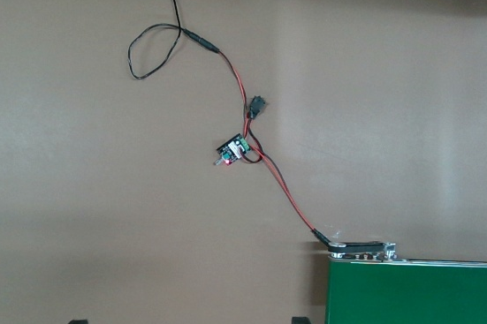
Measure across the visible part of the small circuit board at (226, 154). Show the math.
Actual size ~ 6.6 cm
Edges: (215, 163), (246, 141)
Size in the image = sqrt((246 - 215)**2 + (163 - 141)**2) = 38 px
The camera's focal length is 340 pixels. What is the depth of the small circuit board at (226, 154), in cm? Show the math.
Distance = focal length * actual size / size in the image = 340 * 6.6 / 38 = 59.1 cm
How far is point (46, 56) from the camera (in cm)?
58.4
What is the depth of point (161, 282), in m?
0.615
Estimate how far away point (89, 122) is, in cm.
59.3
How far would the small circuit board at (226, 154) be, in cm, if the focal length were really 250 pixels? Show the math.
Distance = focal length * actual size / size in the image = 250 * 6.6 / 38 = 43.4 cm
